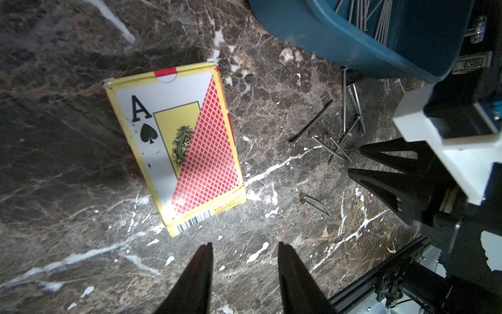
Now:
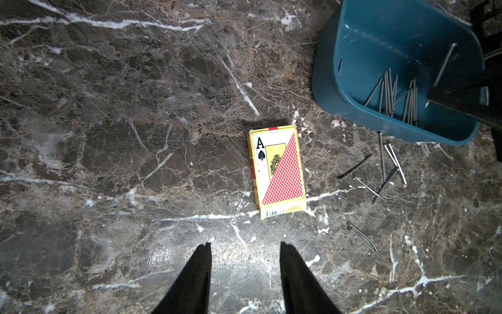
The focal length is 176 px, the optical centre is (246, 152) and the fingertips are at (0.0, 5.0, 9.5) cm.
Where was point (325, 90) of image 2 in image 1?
out of view
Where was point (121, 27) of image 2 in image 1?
out of view
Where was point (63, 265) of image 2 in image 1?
out of view
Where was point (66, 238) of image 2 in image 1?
out of view
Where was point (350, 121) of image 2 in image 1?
[307, 51]
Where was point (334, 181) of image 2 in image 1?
[285, 146]
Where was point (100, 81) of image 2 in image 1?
out of view
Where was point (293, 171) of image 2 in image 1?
[220, 151]
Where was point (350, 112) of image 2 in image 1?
[309, 32]
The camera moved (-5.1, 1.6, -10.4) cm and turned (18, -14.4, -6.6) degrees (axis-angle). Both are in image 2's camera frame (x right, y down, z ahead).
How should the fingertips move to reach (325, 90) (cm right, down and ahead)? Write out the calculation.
Same point in image 1: out of view, so can't triangulate
Estimated depth: about 22.1 cm
Right of the camera: about 9.9 cm
Down from the camera: about -7.2 cm
From the fingertips = (right, down, depth) - fingertips = (9.9, -7.2, 22.1) - (0.0, 5.0, 9.5) = (9.9, -12.2, 12.6) cm
Between the fingers? no
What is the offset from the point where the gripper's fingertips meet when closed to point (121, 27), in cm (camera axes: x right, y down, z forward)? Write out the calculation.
Same point in image 1: out of view, so can't triangulate
Estimated depth: about 21.0 cm
Right of the camera: about -14.9 cm
Down from the camera: about -14.0 cm
From the fingertips = (right, down, depth) - fingertips = (-14.9, -14.0, 21.0) - (0.0, 5.0, 9.5) = (-14.9, -19.0, 11.5) cm
Between the fingers? no
